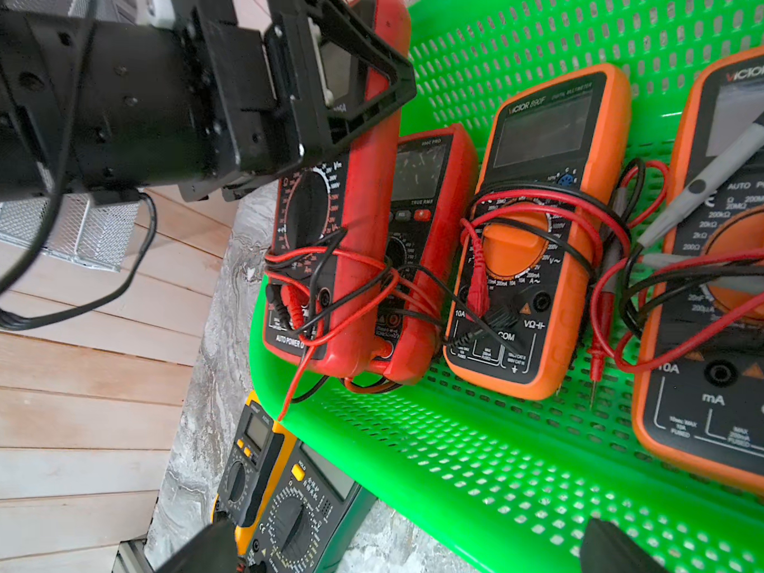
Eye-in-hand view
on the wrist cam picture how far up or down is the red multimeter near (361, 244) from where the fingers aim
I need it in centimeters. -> 4.1 centimeters up
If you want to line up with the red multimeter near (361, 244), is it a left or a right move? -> left
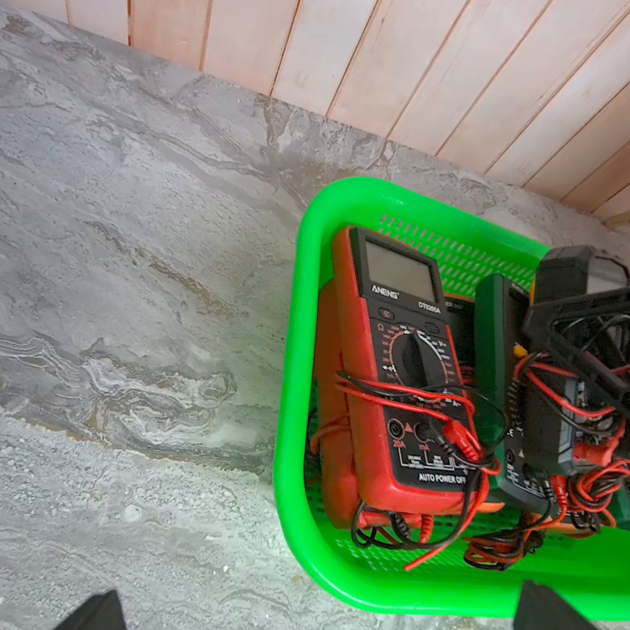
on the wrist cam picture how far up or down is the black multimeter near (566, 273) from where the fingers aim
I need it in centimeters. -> 2.2 centimeters up
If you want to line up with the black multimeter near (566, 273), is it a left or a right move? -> right
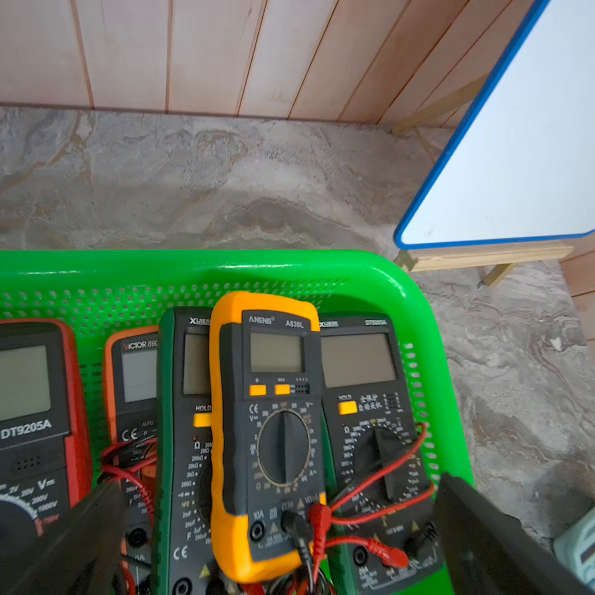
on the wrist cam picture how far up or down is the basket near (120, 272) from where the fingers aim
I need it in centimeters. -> 1.7 centimeters up
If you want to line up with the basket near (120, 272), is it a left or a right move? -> left
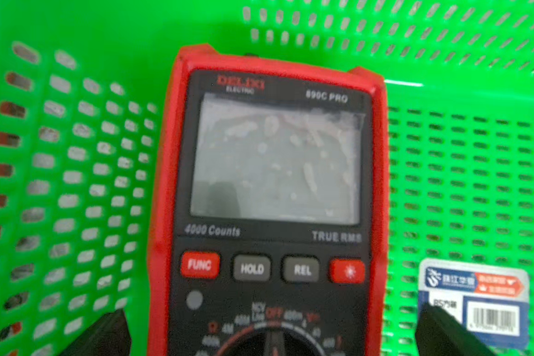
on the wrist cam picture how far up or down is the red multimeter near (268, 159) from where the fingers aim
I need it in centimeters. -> 3.9 centimeters up
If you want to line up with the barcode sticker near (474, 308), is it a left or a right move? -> right
